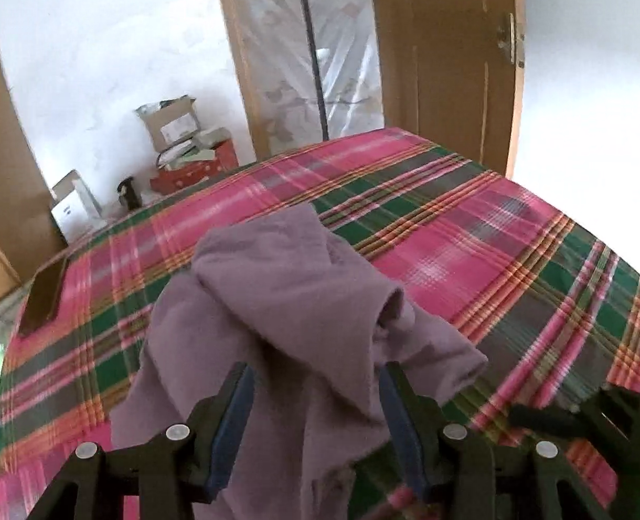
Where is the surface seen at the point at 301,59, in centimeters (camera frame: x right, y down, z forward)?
(-9.3, -107.4, 147.1)

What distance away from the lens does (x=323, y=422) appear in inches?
5.87

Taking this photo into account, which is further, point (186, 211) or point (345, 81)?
point (345, 81)

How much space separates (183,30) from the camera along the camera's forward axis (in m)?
0.95

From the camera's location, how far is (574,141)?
892mm

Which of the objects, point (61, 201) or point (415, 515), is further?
point (61, 201)

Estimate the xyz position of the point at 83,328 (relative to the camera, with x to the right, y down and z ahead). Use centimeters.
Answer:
(-27.1, 7.3, 29.0)

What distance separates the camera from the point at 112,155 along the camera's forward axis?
1109 millimetres

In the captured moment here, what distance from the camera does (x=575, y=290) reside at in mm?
243

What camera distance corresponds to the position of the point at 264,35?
4.315 feet

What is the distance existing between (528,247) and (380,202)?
0.611 ft

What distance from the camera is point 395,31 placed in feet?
4.27

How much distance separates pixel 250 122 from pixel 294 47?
0.55 m

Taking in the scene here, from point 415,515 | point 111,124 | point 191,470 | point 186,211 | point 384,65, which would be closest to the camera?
point 191,470

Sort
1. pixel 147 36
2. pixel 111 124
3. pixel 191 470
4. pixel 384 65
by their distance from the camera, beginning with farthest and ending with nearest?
pixel 384 65
pixel 111 124
pixel 147 36
pixel 191 470

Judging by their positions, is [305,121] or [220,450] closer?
[220,450]

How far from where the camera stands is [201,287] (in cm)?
20.8

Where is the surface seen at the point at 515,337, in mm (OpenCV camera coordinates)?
(160, 60, 222)

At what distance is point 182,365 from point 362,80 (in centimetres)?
190.2

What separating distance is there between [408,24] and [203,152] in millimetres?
1108

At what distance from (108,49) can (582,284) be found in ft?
5.00

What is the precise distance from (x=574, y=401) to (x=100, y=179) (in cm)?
157.5

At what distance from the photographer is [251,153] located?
1.39m
